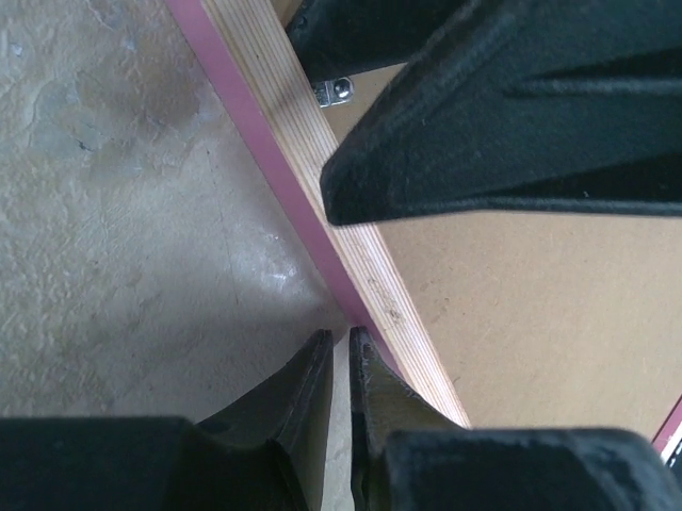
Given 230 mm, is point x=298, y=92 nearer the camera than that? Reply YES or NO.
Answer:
YES.
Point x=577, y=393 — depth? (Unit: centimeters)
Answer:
24.5
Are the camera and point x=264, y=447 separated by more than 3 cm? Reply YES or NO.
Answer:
YES.
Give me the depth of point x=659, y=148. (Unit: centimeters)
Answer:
7.6
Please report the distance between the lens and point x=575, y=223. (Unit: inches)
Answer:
8.5
